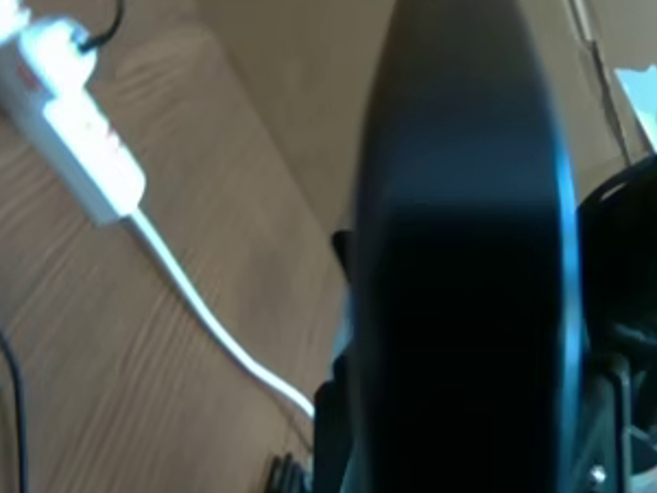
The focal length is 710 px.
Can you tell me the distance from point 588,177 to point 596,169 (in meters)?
0.017

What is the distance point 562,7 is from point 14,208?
2.117ft

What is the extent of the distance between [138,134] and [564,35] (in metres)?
0.520

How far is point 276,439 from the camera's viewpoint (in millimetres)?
739

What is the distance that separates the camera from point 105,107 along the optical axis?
26.30 inches

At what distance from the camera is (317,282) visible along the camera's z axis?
957 millimetres

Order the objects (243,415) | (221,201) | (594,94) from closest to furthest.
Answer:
(243,415) → (221,201) → (594,94)

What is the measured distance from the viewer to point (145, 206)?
0.672m

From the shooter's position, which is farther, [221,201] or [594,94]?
[594,94]

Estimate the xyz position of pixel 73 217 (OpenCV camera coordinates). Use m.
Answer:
(-0.188, -0.023, 0.582)

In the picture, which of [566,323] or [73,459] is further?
[73,459]

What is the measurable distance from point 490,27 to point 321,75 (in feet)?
2.953

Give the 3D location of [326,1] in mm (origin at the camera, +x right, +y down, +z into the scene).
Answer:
(0, -305, 886)

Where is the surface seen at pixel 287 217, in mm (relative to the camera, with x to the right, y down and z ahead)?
(-48, -39, 940)

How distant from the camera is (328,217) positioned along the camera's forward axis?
1.048 metres

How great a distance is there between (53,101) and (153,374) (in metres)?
0.221

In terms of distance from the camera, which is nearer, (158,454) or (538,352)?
(538,352)

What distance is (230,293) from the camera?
0.754 m

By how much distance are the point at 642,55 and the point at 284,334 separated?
566 mm

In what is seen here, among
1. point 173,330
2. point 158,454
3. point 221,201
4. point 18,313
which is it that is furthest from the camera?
point 221,201

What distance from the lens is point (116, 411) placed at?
0.554 m

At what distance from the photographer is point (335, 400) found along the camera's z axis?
23.1cm

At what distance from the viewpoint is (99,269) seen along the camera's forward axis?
0.591 meters
